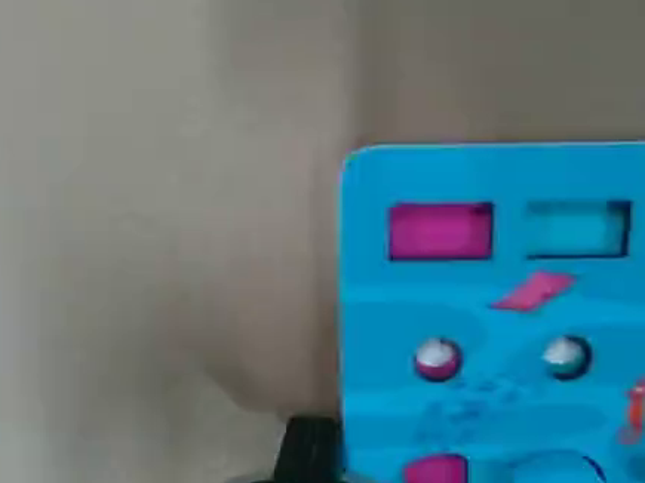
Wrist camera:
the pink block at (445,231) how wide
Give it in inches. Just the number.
0.5
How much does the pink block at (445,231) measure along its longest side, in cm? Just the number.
2.4
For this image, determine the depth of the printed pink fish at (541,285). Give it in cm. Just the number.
13.6
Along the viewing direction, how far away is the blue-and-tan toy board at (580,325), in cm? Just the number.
13.8
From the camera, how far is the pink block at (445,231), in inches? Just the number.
5.3
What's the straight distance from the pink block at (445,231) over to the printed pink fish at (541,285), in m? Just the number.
0.026
